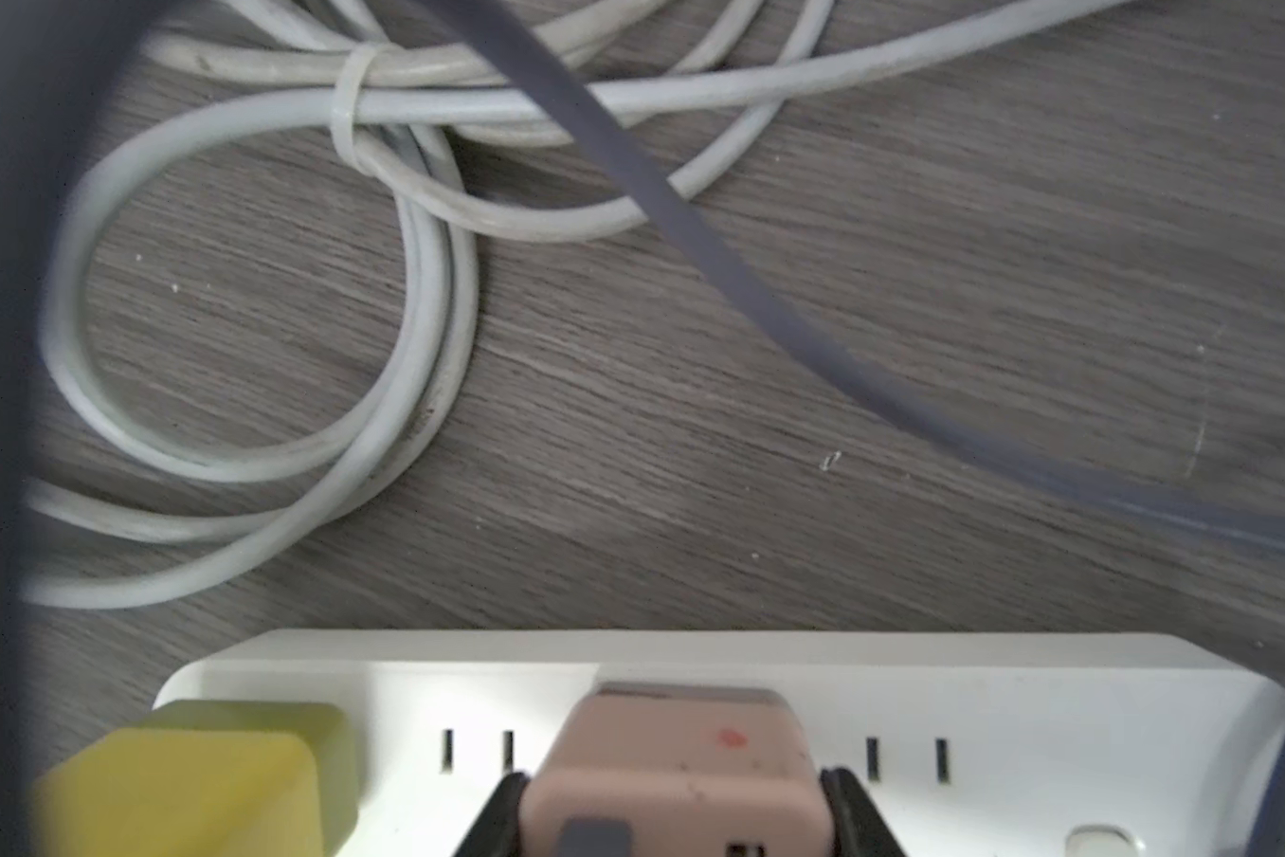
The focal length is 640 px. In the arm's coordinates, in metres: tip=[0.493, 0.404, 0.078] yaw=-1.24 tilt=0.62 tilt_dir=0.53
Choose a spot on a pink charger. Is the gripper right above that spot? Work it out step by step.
Pink charger: pixel (670, 781)
Where the gripper would land: (686, 802)
Gap right in the image ≈ 0.001 m
Gap up in the image ≈ 0.009 m
Image right, in the arm's axes = (cos(yaw), sin(yaw)) = (cos(-1.24), sin(-1.24)) = (0.325, -0.946)
Image up, in the arm's axes = (-sin(yaw), cos(yaw)) = (0.946, 0.325)
Move = gap right × image right + gap up × image up = 0.001 × (0.325, -0.946) + 0.009 × (0.946, 0.325) = (0.009, 0.002) m
New position = tip + move = (0.493, 0.404) + (0.009, 0.002) = (0.502, 0.406) m
Distance to move = √(0.009² + 0.002²) = 0.009 m
Lined up (within 0.02 m)? 0.009 < 0.02, so yes
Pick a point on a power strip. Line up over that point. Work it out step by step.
Power strip: pixel (1035, 710)
Where the gripper would land: (686, 802)
Gap right in the image ≈ 0.061 m
Gap up in the image ≈ 0.008 m
Image right, in the arm's axes = (cos(yaw), sin(yaw)) = (cos(-1.24), sin(-1.24)) = (0.325, -0.946)
Image up, in the arm's axes = (-sin(yaw), cos(yaw)) = (0.946, 0.325)
Move = gap right × image right + gap up × image up = 0.061 × (0.325, -0.946) + 0.008 × (0.946, 0.325) = (0.027, -0.055) m
New position = tip + move = (0.493, 0.404) + (0.027, -0.055) = (0.520, 0.349) m
Distance to move = √(0.027² + (-0.055)²) = 0.061 m
Lined up before the move (within 0.02 m)? 0.061 ≥ 0.02, so no
